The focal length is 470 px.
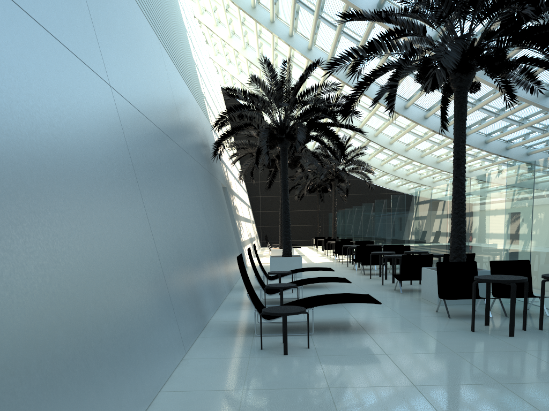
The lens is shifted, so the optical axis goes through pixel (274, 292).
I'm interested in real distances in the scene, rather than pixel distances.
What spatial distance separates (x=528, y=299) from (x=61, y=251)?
27.9 feet

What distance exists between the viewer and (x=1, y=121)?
2.82 m

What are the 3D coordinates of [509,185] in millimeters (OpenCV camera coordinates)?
(4315, -1970, 8598)

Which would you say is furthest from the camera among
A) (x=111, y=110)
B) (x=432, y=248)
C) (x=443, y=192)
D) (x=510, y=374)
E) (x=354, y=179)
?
(x=354, y=179)

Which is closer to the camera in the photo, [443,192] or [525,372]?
[525,372]

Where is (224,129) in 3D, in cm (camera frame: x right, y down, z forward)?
(-298, -981, 2808)

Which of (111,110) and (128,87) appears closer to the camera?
(111,110)

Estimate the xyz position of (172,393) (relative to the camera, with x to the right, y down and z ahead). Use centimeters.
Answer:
(-96, 96, 444)

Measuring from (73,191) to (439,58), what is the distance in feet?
20.4

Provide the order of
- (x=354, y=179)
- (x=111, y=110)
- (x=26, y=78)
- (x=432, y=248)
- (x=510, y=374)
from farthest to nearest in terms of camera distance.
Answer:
(x=354, y=179) → (x=432, y=248) → (x=111, y=110) → (x=510, y=374) → (x=26, y=78)

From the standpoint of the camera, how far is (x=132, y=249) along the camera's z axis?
472 cm

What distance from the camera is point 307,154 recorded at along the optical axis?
1866 centimetres

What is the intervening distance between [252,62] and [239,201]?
7.74 meters

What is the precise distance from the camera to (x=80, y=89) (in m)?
4.36

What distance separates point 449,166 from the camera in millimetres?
26315

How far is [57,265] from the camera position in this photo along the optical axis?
10.1 ft

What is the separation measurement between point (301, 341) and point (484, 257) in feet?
21.0

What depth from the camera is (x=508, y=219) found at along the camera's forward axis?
28.5ft

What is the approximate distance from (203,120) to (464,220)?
33.0 ft

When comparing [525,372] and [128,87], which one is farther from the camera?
[128,87]

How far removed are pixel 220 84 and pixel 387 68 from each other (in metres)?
31.3

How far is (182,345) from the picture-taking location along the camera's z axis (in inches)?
227

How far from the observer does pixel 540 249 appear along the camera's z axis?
844 cm
